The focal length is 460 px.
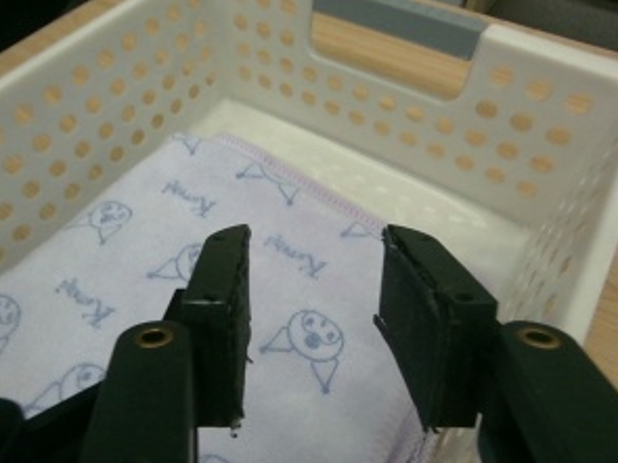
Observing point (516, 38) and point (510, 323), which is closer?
point (510, 323)

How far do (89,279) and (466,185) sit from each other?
0.18 meters

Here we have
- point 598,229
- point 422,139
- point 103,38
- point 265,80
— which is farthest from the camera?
point 265,80

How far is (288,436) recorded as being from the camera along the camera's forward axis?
14.7 centimetres

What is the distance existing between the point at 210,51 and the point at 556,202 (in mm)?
191

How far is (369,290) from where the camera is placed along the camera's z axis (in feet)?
0.58

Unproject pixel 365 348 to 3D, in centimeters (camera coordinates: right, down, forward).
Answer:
(2.0, 4.2, 16.4)

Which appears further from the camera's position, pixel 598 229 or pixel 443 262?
pixel 598 229

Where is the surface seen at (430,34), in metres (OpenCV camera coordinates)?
(0.051, -0.083, 0.195)

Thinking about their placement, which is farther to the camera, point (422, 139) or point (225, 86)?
point (225, 86)

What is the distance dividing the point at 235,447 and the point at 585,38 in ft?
5.14

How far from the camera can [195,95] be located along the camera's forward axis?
0.851 ft

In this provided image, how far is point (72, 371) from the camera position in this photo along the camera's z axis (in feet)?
0.51

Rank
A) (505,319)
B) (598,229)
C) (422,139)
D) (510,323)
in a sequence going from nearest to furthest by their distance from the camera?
(510,323) < (598,229) < (505,319) < (422,139)

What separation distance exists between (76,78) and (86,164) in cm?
4.2

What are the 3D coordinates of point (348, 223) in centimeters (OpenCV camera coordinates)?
(1.6, -0.4, 19.4)

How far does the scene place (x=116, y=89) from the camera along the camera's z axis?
8.32 inches

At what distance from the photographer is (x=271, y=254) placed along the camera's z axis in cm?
18.4

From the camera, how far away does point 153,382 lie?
0.191 feet

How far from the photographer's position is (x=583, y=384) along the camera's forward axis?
0.06 metres

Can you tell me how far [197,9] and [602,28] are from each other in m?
1.52

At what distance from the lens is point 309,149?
0.853 ft

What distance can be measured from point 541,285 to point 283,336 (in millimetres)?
87
